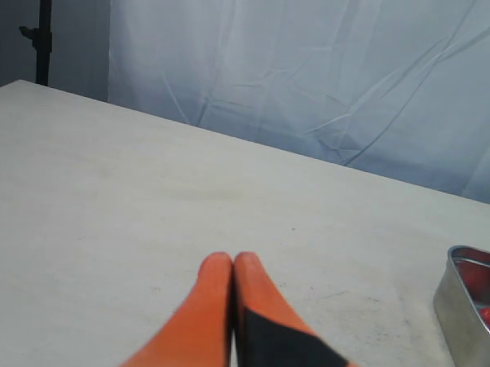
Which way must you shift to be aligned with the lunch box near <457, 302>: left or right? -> Right
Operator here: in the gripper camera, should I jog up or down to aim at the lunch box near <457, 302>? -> Down
